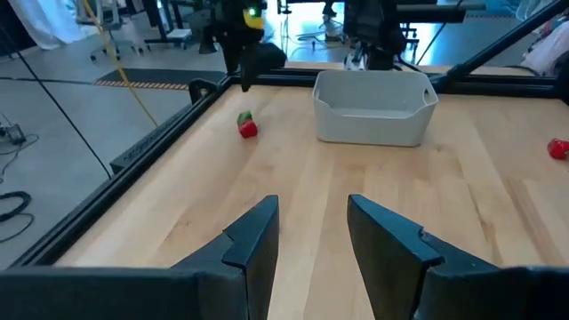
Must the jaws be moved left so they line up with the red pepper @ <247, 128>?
yes
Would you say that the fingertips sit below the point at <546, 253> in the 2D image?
no
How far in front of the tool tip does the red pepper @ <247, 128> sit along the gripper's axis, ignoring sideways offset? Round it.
roughly 42 centimeters
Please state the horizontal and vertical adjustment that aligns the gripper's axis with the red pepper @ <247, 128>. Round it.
left: 8 centimeters, then down: 6 centimeters
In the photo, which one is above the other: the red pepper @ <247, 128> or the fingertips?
the red pepper @ <247, 128>
